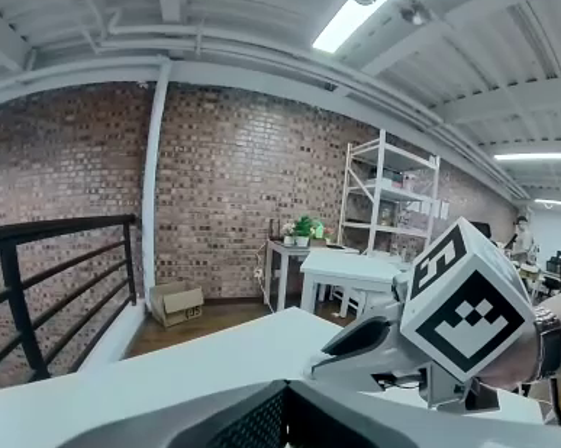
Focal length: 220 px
<question>How far would I have to move to get from pixel (x=438, y=148) to pixel (x=167, y=235) in a straight line (cm)?</question>
<answer>roughly 411 cm</answer>
<question>If you measured from the camera, would pixel (x=165, y=287) or pixel (x=479, y=151) be closer?</question>
<answer>Should be pixel (x=165, y=287).</answer>
<question>Between pixel (x=165, y=287) and pixel (x=328, y=257), how far is it (cm)?</question>
<answer>Just about 156 cm.</answer>
<question>Work out which of pixel (x=438, y=148) and pixel (x=302, y=210) is closer to the camera.</question>
<answer>Pixel (x=302, y=210).</answer>
